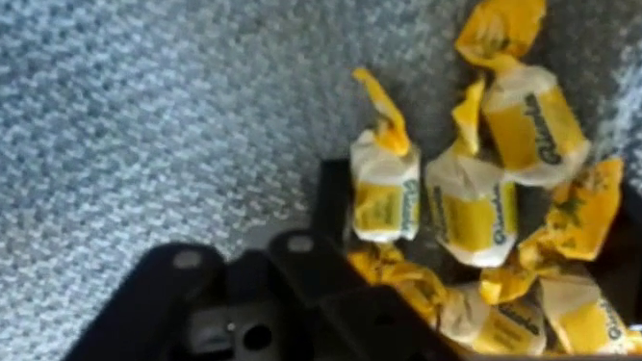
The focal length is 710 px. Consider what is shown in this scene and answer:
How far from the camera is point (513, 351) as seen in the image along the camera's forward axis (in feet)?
0.495

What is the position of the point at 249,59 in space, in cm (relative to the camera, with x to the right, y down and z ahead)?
(-1.5, -2.5, 14.4)

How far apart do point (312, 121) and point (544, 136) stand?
0.157 feet

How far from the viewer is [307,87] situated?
0.147 metres

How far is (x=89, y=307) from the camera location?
0.175 meters

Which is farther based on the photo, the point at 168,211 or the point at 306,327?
the point at 168,211

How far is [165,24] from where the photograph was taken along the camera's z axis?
14.0 centimetres

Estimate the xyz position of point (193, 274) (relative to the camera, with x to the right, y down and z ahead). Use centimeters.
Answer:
(-2.0, 1.5, 11.4)

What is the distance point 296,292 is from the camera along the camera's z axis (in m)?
0.111

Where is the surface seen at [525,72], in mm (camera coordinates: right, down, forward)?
(41, -22, 139)

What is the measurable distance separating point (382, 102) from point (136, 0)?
0.174 feet

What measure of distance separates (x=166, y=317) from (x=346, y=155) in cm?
6.3

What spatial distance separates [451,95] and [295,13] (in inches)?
1.44

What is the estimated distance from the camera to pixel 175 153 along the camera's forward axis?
6.11 inches

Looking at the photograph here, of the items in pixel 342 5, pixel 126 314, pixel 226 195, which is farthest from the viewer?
pixel 226 195

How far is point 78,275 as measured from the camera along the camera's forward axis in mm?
170

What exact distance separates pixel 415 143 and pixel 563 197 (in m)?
0.032

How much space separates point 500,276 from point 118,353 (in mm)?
84

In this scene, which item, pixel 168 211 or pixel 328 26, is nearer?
pixel 328 26

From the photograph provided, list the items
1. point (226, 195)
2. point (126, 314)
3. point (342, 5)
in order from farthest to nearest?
1. point (226, 195)
2. point (342, 5)
3. point (126, 314)

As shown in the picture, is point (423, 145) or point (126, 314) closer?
point (126, 314)

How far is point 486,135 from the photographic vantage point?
143 mm

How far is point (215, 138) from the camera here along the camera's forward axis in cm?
15.3
